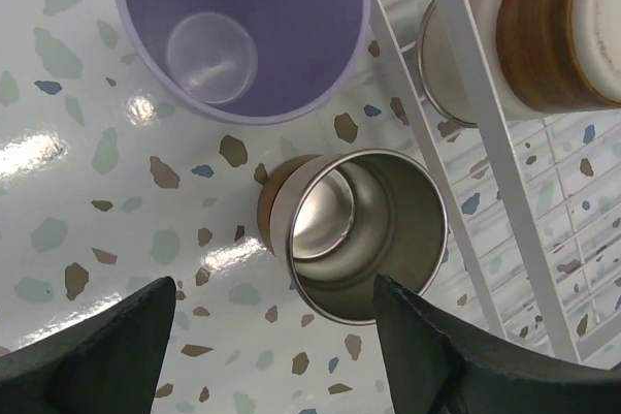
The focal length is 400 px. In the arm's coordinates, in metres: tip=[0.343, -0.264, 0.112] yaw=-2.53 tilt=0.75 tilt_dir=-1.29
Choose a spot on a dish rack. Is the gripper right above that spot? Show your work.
Dish rack: pixel (553, 201)
Going straight down, the gripper lands at: (235, 235)
Gap right in the image ≈ 0.251 m
Gap up in the image ≈ 0.013 m
Image right, in the arm's axes = (cos(yaw), sin(yaw)) = (cos(-2.53), sin(-2.53)) = (-0.819, -0.574)
Image up, in the arm's axes = (-sin(yaw), cos(yaw)) = (0.574, -0.819)
Move = gap right * image right + gap up * image up = 0.251 * (-0.819, -0.574) + 0.013 * (0.574, -0.819) = (-0.198, -0.155) m
Target = tip + move = (0.343, -0.264) + (-0.198, -0.155) = (0.145, -0.419) m
Distance to move = sqrt((-0.198)^2 + (-0.155)^2) = 0.251 m
Lined up (within 0.02 m)? 0.251 >= 0.02, so no
